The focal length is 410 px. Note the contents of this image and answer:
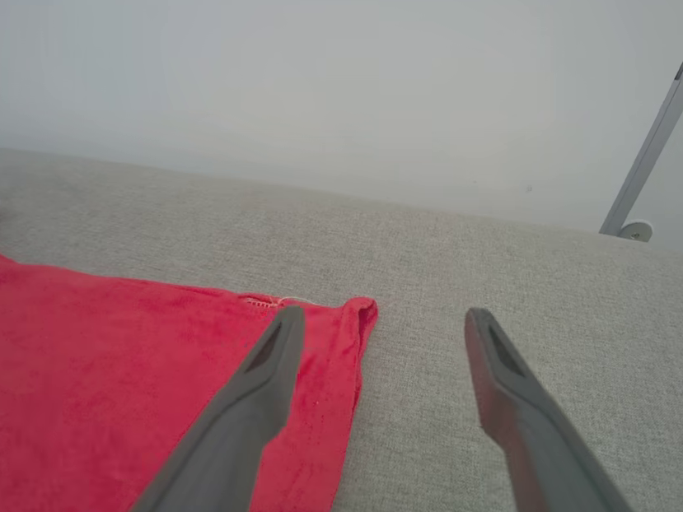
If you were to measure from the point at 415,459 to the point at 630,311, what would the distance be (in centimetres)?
18.1

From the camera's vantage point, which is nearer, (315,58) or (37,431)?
(37,431)

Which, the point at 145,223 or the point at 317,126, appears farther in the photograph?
the point at 317,126

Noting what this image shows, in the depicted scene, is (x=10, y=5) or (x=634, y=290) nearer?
(x=634, y=290)

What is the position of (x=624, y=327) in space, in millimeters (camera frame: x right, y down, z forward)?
(178, 45, 241)

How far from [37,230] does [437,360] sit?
0.30 metres

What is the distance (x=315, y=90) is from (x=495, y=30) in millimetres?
200

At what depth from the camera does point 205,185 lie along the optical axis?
1.219 ft

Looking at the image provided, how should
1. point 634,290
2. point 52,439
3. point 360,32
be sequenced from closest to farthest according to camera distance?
point 52,439, point 634,290, point 360,32

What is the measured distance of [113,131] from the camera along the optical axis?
1.795 ft

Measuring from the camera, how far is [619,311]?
0.25 metres

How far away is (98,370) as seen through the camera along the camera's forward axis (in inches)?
8.36

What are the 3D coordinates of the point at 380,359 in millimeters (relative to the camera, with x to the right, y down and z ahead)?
(21, 56, 219)

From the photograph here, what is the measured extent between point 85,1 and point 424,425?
54.8 cm

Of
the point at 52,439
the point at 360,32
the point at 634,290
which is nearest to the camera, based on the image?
the point at 52,439

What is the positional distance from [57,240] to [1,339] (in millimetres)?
100

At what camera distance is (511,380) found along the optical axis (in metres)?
0.08

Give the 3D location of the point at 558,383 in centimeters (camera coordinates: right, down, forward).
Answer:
(11.6, 6.8, 20.9)

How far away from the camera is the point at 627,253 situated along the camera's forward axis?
303 mm

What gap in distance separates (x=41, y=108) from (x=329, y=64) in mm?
395

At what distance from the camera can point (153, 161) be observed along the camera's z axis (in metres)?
0.56

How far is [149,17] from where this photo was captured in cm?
44.9

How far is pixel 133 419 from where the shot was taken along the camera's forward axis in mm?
193
